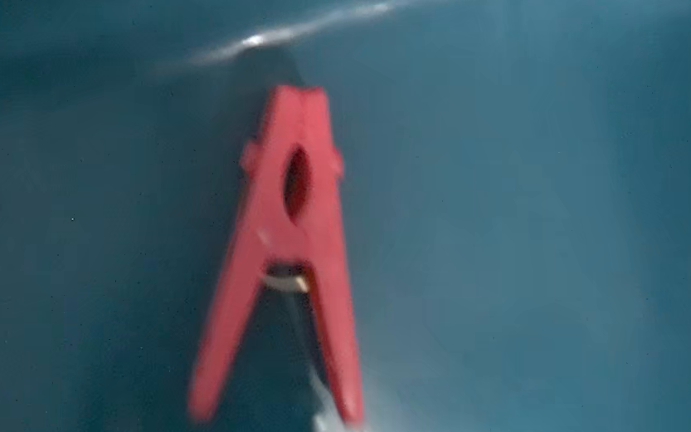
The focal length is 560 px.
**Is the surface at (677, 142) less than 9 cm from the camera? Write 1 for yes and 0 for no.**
0

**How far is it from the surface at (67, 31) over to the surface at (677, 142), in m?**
0.116 m.

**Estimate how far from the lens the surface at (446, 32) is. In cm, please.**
11.0 cm.

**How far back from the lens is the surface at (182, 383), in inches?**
4.2 in.

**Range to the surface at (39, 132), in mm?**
91 mm.

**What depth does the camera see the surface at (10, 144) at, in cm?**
9.0 cm.

